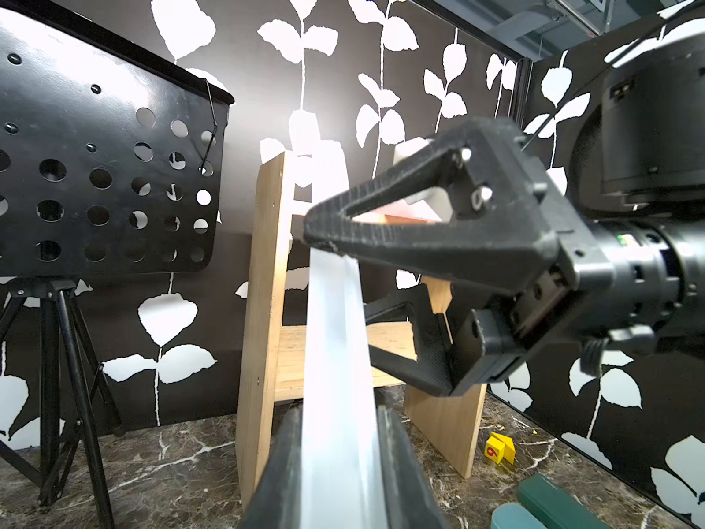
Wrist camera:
more distant: the surface at (252,176) or the surface at (554,68): surface at (554,68)
nearer to lens (the surface at (513,132) / the surface at (556,89)): surface at (513,132)
camera proximity the surface at (584,448) vs the surface at (270,406): surface at (270,406)
